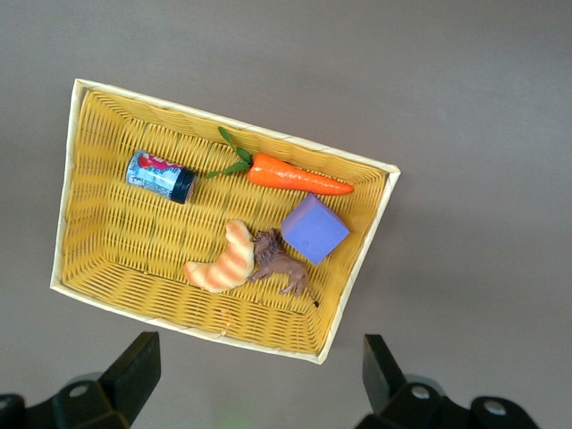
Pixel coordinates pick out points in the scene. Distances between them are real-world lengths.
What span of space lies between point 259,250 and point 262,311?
0.104 metres

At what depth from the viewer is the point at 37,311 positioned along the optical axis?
1.758 feet

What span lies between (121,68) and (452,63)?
1.403ft

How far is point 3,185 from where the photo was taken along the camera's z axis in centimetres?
48.4

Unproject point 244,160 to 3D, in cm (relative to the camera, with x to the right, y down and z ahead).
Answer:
(-5.7, -7.3, 45.3)

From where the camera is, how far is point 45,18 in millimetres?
429

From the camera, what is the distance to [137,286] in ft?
1.634

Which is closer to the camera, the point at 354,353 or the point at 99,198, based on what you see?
the point at 99,198

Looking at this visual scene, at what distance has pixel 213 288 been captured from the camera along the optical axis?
1.599 ft

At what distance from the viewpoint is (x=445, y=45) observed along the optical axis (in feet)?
1.436

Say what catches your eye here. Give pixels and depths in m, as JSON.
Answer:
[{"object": "yellow basket", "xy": [210, 213], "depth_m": 0.492}]

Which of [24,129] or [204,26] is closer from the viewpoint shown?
[204,26]

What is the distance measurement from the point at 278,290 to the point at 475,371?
0.359 meters

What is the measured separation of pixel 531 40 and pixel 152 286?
0.608 metres

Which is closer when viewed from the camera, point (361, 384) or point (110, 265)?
point (110, 265)

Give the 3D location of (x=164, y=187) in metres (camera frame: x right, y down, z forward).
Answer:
(-0.154, -0.036, 0.432)

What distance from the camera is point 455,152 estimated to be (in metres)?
0.473

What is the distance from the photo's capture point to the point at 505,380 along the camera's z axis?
0.570 m
